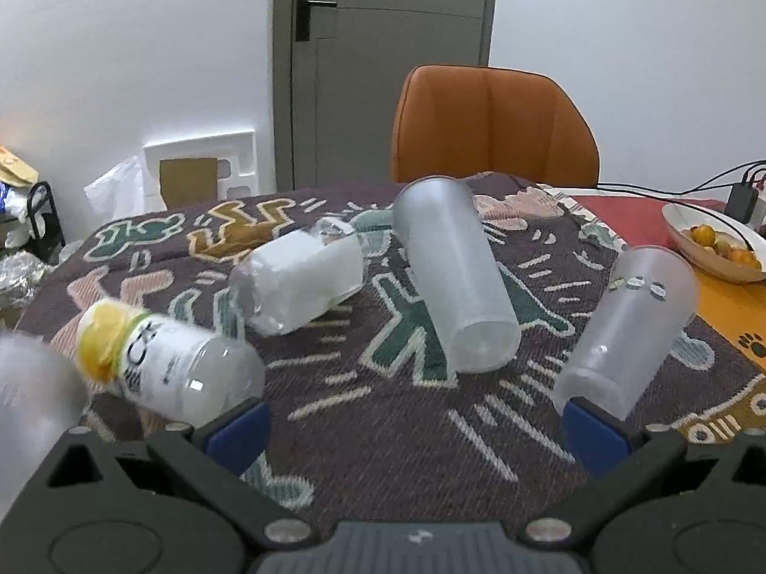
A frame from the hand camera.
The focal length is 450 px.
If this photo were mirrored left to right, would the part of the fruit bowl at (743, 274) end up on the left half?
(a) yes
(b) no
a

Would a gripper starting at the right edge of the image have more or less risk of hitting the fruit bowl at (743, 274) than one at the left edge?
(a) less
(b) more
b

